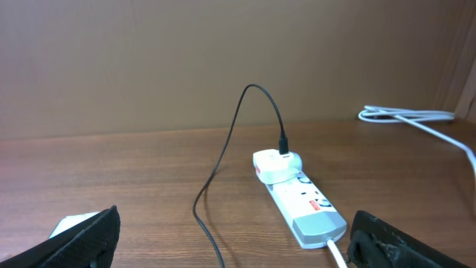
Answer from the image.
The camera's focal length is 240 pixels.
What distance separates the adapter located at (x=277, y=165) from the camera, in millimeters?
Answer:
About 360 millimeters from the camera.
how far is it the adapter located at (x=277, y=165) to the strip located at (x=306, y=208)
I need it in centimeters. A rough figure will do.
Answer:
The distance is about 7 centimeters.
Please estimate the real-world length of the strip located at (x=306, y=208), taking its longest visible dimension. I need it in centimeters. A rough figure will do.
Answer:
Best guess, 16 centimeters.
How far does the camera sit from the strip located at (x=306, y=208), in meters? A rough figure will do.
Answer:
Its depth is about 0.32 meters.
